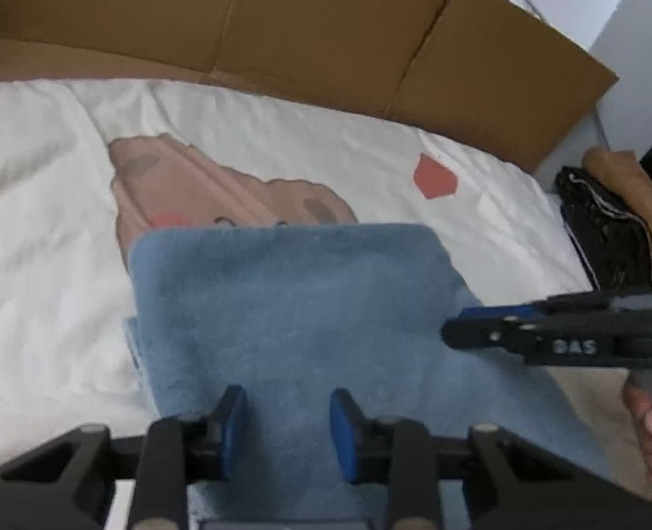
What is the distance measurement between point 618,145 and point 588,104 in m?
0.170

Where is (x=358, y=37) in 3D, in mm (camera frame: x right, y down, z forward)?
(41, -255, 447)

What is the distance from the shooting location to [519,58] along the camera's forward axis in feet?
1.409

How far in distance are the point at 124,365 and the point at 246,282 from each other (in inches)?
3.22

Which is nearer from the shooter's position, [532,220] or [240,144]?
[240,144]

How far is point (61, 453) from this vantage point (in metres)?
0.078

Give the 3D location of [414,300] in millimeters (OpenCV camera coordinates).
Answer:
(51, 20, 249)

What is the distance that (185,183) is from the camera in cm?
30.7

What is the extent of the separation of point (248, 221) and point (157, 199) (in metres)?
0.066

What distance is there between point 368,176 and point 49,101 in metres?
0.300

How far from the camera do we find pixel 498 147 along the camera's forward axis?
1.780 feet

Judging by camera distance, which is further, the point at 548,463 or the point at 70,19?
the point at 70,19

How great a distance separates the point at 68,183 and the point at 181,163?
0.089 metres

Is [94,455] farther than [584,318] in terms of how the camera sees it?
No

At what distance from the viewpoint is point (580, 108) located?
1.535ft

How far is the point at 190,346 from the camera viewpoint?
0.533 feet

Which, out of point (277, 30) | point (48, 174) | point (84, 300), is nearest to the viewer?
point (84, 300)

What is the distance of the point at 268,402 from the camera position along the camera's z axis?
0.531 feet

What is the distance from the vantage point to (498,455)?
8.3 centimetres

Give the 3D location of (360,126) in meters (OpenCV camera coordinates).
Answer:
(0.041, -0.154, 0.474)

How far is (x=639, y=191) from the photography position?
0.424 metres

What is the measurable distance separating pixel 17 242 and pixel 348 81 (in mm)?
398

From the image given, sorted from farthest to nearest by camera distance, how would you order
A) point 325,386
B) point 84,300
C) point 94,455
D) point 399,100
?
point 399,100 > point 84,300 > point 325,386 > point 94,455
